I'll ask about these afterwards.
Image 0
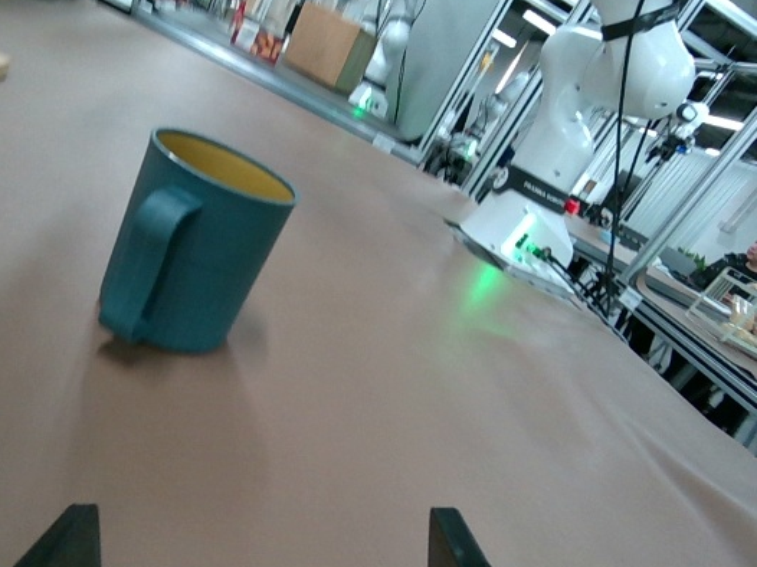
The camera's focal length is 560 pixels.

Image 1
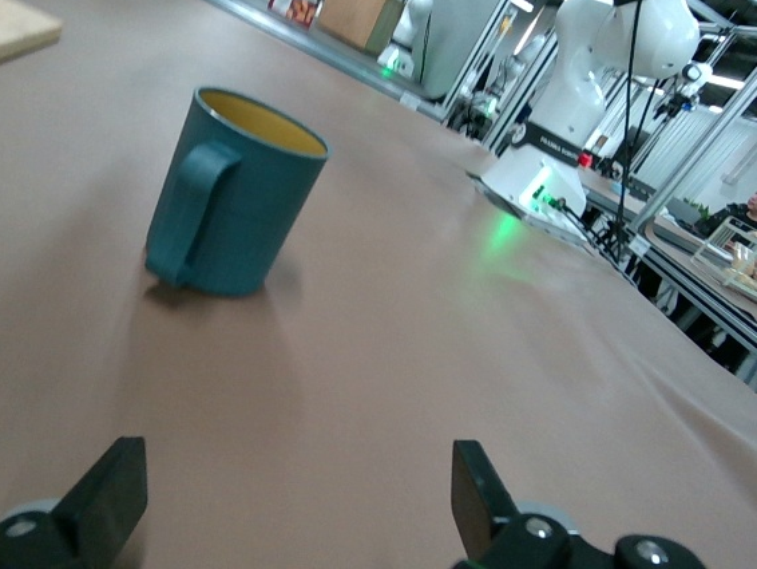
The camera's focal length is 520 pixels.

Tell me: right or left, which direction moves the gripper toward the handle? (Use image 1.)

Left

